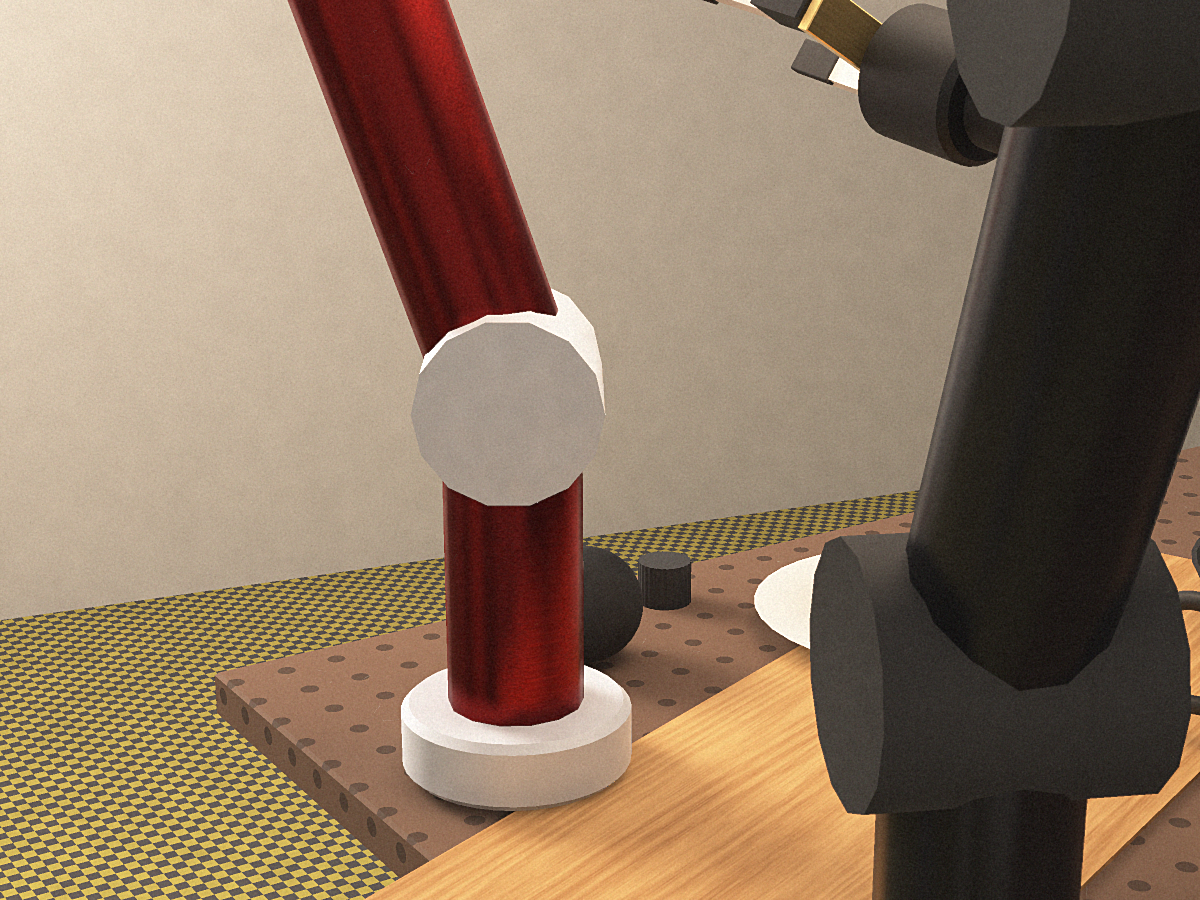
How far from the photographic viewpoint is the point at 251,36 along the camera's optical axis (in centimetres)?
339.6

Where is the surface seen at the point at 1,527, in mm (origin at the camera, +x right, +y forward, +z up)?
(-1067, 3450, -138)

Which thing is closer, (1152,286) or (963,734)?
(1152,286)

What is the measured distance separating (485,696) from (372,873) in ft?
5.71

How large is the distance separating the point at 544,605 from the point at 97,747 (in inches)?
87.38

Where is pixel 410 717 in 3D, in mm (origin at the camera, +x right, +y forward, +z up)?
(-93, 955, -132)

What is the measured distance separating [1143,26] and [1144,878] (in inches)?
21.48

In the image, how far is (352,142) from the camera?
2.862ft

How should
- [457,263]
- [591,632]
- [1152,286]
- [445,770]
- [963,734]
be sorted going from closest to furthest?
[1152,286] → [963,734] → [457,263] → [445,770] → [591,632]

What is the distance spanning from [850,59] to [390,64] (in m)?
0.20

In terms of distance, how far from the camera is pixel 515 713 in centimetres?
94.0

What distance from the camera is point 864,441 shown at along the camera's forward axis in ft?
13.53

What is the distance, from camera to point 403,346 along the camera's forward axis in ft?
12.01

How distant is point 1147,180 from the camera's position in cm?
47.2

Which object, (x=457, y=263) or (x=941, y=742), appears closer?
(x=941, y=742)

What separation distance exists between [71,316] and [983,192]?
188.9 cm

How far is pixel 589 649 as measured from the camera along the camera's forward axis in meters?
1.09

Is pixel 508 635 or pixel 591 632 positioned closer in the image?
pixel 508 635

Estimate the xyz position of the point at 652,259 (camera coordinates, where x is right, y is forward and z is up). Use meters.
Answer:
(0.104, 3.816, 0.376)

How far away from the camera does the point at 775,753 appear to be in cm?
99.2

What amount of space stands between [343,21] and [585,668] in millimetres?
359

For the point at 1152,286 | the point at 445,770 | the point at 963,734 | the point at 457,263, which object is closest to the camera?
the point at 1152,286

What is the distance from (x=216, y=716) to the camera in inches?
121.69
